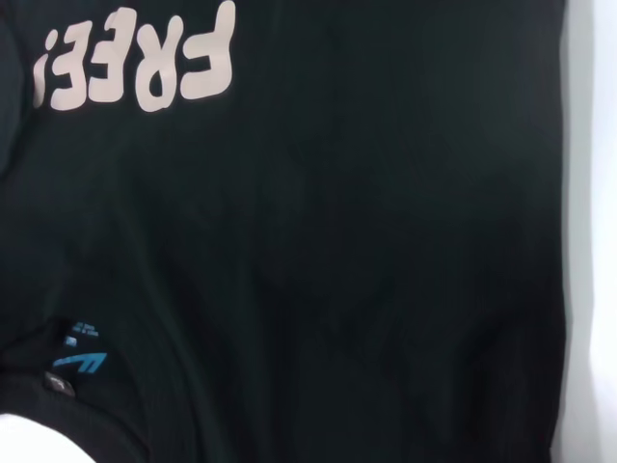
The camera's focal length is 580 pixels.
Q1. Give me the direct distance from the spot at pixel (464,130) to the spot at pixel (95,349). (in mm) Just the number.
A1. 229

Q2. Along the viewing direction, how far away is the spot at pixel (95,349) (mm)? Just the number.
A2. 322

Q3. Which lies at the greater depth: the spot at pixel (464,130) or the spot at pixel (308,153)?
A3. spot at pixel (308,153)

